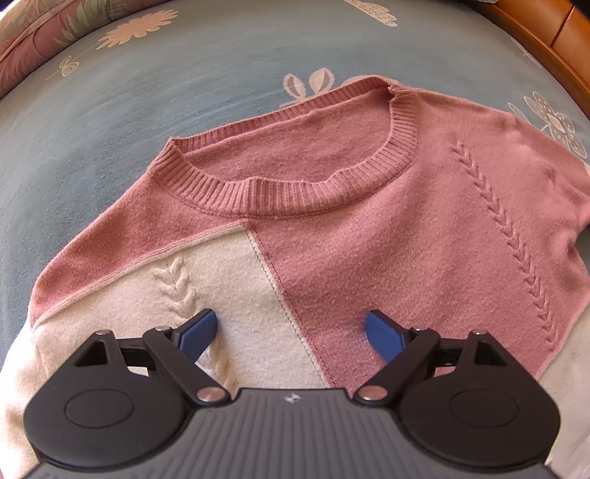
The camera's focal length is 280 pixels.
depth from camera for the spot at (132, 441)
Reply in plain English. Along the camera's viewing axis, the spot at (132, 441) is 3.9 centimeters out.
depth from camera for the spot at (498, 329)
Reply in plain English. Along the camera's viewing axis, the spot at (498, 329) is 13.8 centimeters out.
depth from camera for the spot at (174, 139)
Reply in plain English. Along the camera's viewing axis, the spot at (174, 139) is 18.1 centimeters out.
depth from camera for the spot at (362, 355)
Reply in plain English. Along the camera's viewing axis, the spot at (362, 355) is 13.9 centimeters out.
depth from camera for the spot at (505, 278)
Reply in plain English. Along the camera's viewing axis, the spot at (505, 278) is 15.1 centimeters out.
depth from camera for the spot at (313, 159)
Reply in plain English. Along the camera's viewing axis, the spot at (313, 159) is 18.8 centimeters out.
